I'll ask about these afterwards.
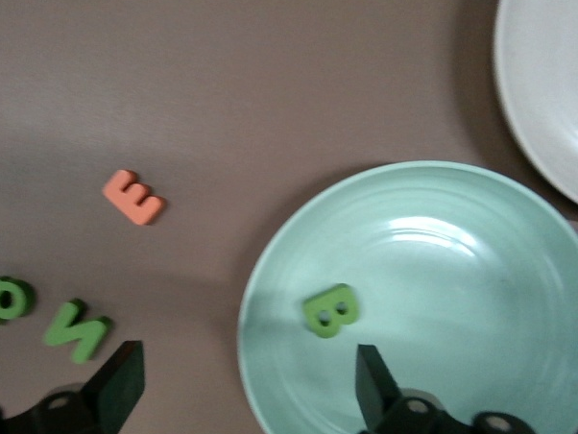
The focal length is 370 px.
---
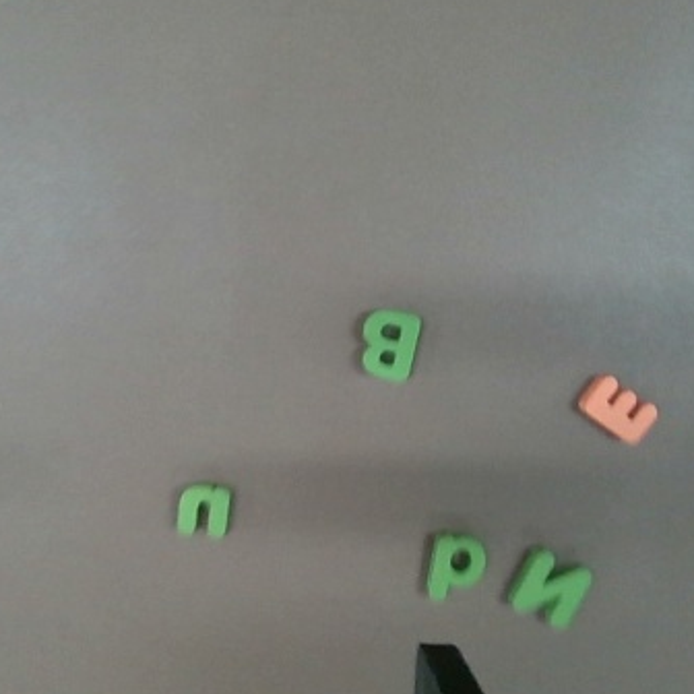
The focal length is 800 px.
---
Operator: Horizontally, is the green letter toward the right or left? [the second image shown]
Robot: right
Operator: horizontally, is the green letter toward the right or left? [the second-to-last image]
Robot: left
